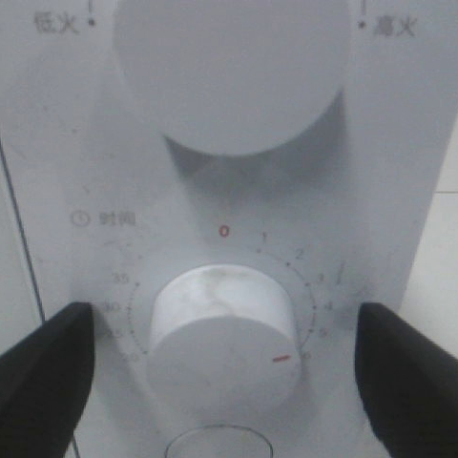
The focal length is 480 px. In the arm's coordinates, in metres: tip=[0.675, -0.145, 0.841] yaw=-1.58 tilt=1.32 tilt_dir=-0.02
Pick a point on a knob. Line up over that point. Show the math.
Knob: at (231, 76)
Going straight down, the gripper lands at: (227, 333)
Offset right in the picture ≈ -0.003 m
Offset up in the picture ≈ -0.005 m, after correcting for the viewing angle (in raw pixels, the point is above the landing spot)
Picture right, in the arm's axes = (cos(yaw), sin(yaw)) = (cos(-1.58), sin(-1.58)) = (-0.009, -1.000)
Picture up, in the arm's axes = (-sin(yaw), cos(yaw)) = (1.000, -0.009)
Move = offset right × picture right + offset up × picture up = -0.003 × (-0.009, -1.000) + (-0.005) × (1.000, -0.009) = (-0.005, 0.003) m
New position = tip + move = (0.675, -0.145) + (-0.005, 0.003) = (0.670, -0.142) m
Length of the move = √((-0.005)² + 0.003²) = 0.006 m
Lined up before moving (within 0.02 m)? 0.006 < 0.02, so yes
